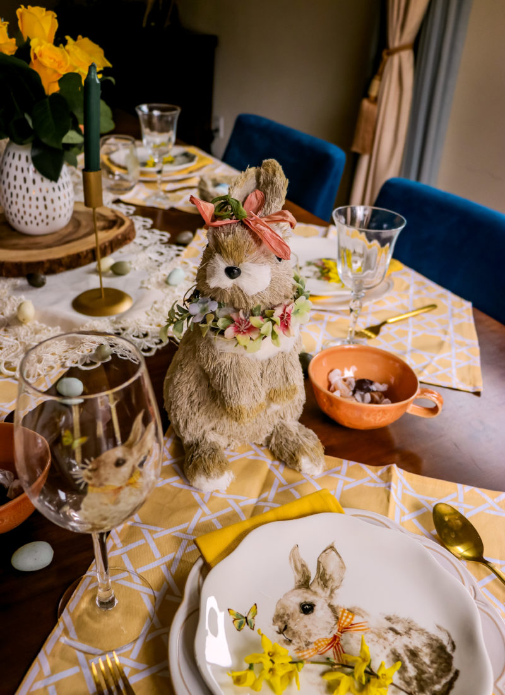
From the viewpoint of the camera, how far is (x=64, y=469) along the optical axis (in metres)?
0.38

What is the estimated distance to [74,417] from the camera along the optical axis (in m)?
0.36

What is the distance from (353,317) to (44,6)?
18.0ft

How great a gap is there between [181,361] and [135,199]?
0.86 meters

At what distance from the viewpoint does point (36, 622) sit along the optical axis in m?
0.45

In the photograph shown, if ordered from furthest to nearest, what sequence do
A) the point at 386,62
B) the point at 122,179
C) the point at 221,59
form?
the point at 221,59
the point at 386,62
the point at 122,179

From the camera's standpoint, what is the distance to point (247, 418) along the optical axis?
0.59m

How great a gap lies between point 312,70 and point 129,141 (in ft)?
6.11

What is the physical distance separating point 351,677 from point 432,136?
2.17 meters

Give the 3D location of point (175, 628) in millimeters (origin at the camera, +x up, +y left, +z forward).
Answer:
(-225, 62, 427)

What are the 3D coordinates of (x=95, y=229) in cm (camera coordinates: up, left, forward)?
(19, 25, 84)

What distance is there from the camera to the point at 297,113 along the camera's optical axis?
9.78ft

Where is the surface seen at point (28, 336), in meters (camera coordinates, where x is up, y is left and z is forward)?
(0.02, 0.35, 0.84)

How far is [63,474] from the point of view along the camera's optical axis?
1.24ft

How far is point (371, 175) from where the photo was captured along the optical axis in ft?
8.10

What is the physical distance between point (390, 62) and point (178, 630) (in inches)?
95.4

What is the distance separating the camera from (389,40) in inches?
88.3

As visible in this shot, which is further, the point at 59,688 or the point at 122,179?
the point at 122,179

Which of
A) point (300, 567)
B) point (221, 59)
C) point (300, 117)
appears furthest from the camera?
point (221, 59)

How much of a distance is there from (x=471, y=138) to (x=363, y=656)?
2.12 metres

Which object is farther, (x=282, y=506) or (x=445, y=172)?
(x=445, y=172)

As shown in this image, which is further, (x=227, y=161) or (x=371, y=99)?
(x=371, y=99)

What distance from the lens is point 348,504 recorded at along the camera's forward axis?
0.58m
